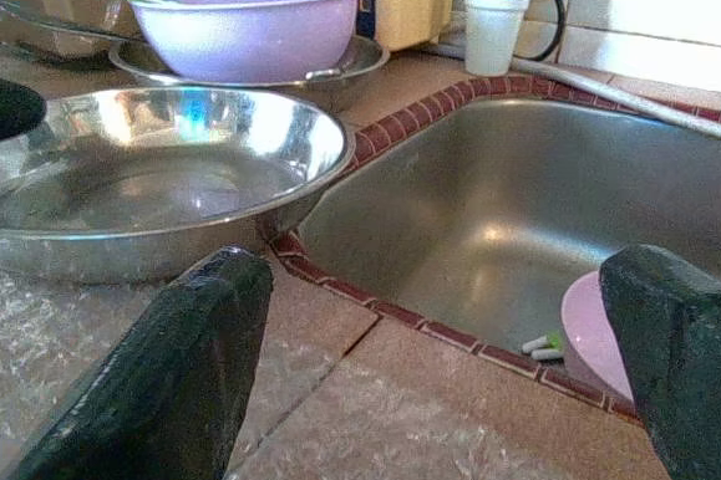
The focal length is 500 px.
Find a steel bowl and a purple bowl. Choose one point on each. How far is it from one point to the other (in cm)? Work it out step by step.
Steel bowl: at (131, 183), depth ≈ 23.3 cm
Purple bowl: at (253, 29), depth ≈ 27.1 cm
Gap across the image ≈ 9.9 cm
Depth gap = 27.1 - 23.3 = 3.8 cm
Straight-line distance = √(gap across the image² + depth gap²) = √(9.9² + 3.8²) = 10.6 cm
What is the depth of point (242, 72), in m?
0.288
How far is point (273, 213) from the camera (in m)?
0.167
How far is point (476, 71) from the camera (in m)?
0.422
